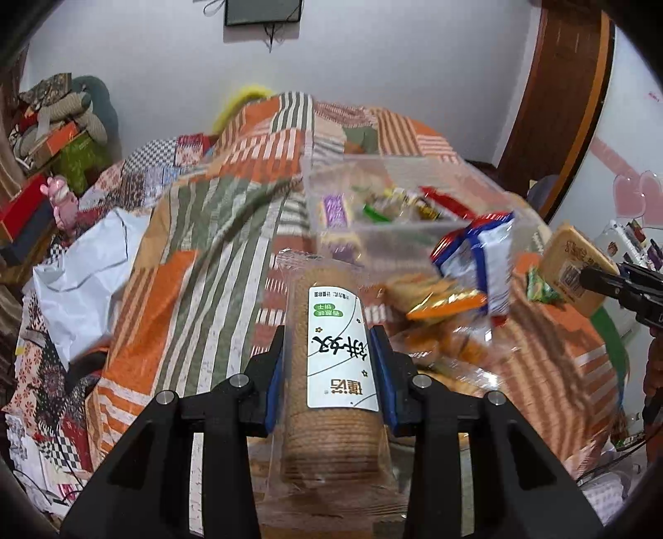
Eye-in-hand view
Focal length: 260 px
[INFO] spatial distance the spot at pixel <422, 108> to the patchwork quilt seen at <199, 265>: 182.3 cm.
